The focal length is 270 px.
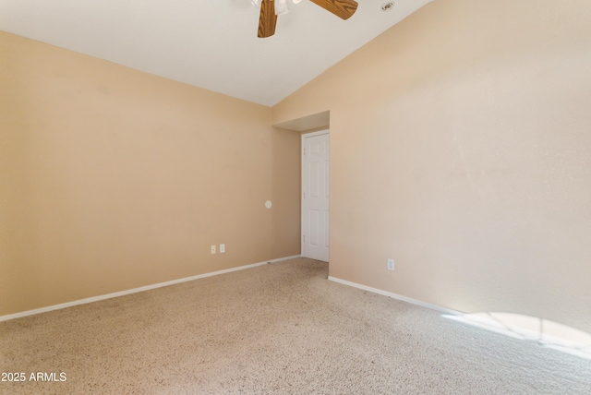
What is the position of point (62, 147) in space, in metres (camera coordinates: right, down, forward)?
(-2.18, -0.47, 2.51)

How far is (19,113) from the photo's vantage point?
2316mm

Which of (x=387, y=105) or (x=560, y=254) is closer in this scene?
(x=560, y=254)

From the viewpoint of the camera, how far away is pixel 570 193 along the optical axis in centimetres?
190

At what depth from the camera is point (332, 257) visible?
11.0 feet

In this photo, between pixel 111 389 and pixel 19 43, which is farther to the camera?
pixel 19 43

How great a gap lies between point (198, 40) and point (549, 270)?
3.55 metres

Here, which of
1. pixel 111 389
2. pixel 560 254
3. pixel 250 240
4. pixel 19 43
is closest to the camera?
pixel 111 389

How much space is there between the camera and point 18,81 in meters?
2.31

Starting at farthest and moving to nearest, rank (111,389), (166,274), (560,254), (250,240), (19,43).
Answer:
(250,240)
(166,274)
(19,43)
(560,254)
(111,389)

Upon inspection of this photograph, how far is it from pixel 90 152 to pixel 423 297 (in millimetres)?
3553

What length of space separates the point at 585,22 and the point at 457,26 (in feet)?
2.77

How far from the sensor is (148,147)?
3020mm

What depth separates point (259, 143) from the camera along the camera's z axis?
4078 millimetres

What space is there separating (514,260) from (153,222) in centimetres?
348

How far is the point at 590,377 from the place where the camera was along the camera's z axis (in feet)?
5.21

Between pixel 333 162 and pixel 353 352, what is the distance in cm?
215

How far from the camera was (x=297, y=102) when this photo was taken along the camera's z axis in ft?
12.5

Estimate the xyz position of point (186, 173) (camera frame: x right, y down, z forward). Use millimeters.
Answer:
(-1351, -291, 3314)

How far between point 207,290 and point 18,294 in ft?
5.15

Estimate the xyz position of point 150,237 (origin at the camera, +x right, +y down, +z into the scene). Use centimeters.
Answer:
(-164, 46, 305)

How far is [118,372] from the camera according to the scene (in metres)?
1.59

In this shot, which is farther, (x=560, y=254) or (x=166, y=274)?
(x=166, y=274)
